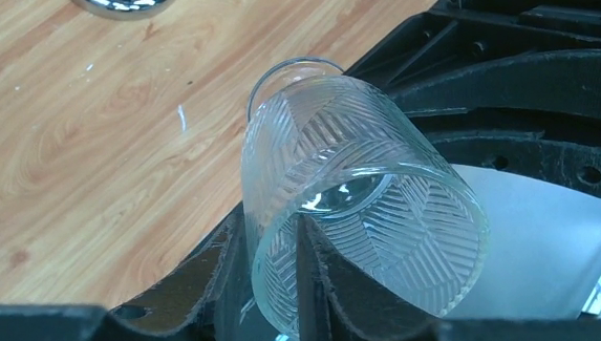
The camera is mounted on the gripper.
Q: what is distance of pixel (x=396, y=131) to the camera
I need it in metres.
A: Somewhere near 0.133 metres.
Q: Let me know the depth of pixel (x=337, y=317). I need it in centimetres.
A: About 7.1 centimetres from the camera.
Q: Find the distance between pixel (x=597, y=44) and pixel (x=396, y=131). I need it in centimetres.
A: Straight line: 7.6 centimetres.
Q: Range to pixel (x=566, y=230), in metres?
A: Roughly 0.764 metres from the viewpoint.
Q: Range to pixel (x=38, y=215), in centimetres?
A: Maybe 42.0 centimetres.
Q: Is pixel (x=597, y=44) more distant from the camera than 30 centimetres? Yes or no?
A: No.
